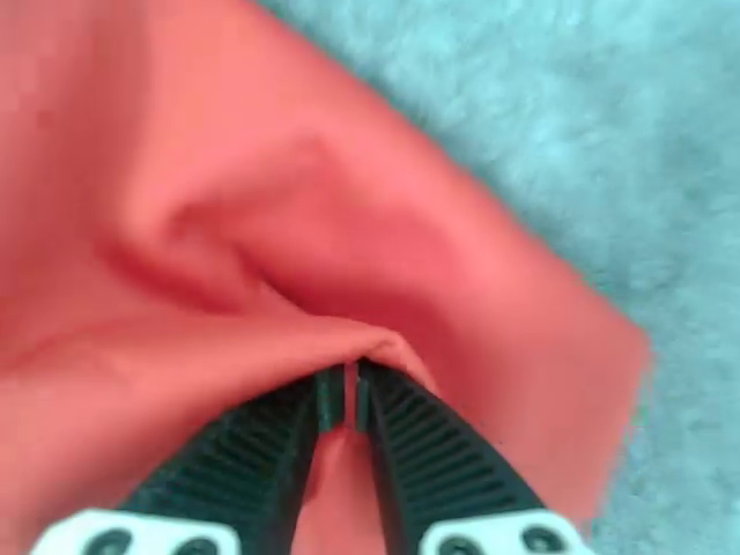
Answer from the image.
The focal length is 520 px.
estimated depth of the red shirt at (230, 230) (millimetres): 128
est. distance the spot at pixel (550, 155) to the red shirt at (230, 230) (millimetres): 88
the spot at pixel (682, 96) to the spot at pixel (622, 53) dist (millimetres): 21
